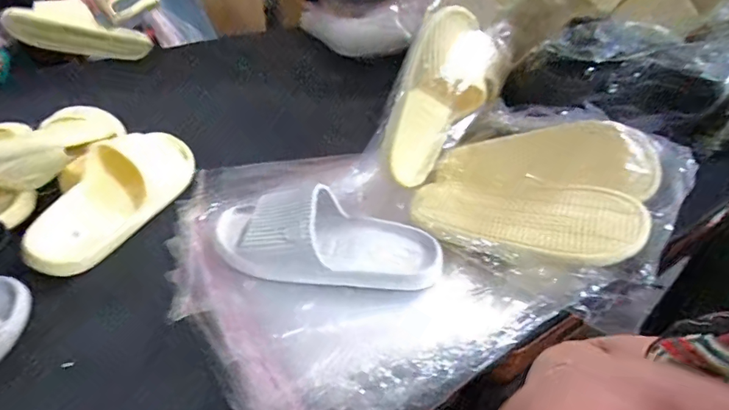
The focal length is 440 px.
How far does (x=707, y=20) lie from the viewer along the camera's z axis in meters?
0.580

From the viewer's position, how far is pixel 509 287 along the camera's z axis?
0.465m

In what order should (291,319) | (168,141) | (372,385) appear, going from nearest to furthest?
(372,385) → (291,319) → (168,141)

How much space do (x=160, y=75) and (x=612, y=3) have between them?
96.1cm

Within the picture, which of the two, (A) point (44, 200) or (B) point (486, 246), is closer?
(B) point (486, 246)

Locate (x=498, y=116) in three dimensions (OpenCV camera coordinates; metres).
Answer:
(0.180, -0.119, 0.589)

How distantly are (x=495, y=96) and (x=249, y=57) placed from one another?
758mm

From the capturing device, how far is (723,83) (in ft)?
1.799

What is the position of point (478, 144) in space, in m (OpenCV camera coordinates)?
(0.152, -0.081, 0.589)

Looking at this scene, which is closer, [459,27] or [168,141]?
[459,27]

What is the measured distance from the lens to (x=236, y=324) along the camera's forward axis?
432 millimetres

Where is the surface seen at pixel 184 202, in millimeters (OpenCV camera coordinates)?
(-241, -4, 589)

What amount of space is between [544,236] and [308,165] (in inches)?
12.96

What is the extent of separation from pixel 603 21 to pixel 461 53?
189mm

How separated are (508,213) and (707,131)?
34.7 cm

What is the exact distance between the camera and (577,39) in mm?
555

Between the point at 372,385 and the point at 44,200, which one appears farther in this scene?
the point at 44,200

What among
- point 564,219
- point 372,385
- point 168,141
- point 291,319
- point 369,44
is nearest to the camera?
point 372,385

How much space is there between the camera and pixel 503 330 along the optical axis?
1.450 feet

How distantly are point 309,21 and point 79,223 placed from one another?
2.290ft

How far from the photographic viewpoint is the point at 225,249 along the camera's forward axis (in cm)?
49.5

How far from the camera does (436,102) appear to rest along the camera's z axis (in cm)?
56.6

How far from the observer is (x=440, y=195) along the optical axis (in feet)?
1.829
